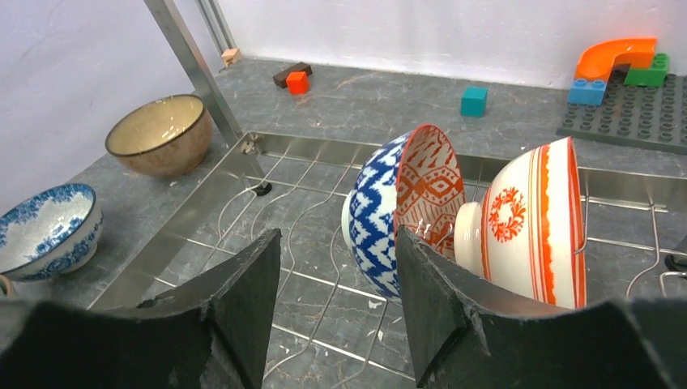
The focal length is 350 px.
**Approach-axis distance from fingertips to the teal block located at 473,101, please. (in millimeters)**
263 mm along the approach axis.

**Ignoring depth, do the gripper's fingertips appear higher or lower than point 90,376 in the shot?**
The gripper's fingertips are higher in the shot.

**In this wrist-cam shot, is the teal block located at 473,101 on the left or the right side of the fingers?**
Right for the teal block located at 473,101.

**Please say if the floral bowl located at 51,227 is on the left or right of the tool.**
The answer is left.

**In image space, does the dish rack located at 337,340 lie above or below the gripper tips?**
The dish rack located at 337,340 appears below the gripper tips in the image.

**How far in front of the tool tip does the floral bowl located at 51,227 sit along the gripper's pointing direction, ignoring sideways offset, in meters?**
0.14 m or so.

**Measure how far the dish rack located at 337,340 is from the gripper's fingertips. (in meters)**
I estimate 0.15 m.

